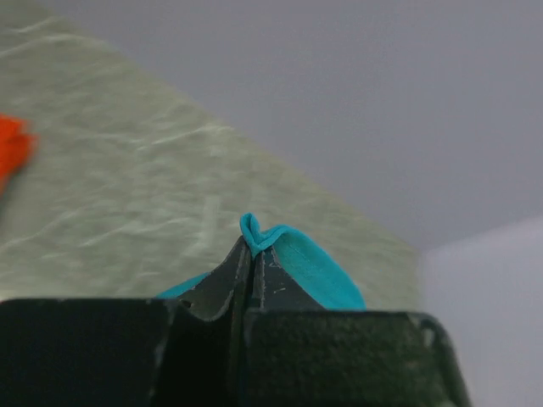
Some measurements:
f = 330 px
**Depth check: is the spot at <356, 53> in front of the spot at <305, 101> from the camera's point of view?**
Yes.

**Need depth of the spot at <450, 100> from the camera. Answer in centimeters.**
56 cm.

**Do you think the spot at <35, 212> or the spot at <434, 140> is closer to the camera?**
The spot at <35, 212>.

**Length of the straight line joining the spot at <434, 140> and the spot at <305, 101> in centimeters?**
26 cm.

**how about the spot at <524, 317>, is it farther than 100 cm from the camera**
No.

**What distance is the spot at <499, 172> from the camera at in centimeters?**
67 cm.

